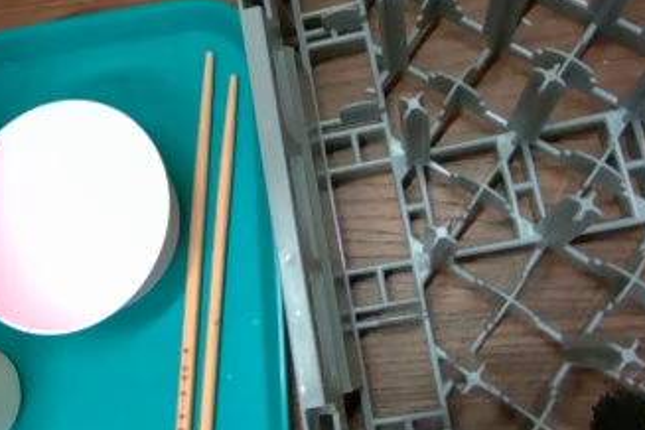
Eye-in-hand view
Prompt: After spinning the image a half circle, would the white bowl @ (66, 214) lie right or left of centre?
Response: Right

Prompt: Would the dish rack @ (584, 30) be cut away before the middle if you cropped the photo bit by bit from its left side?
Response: No

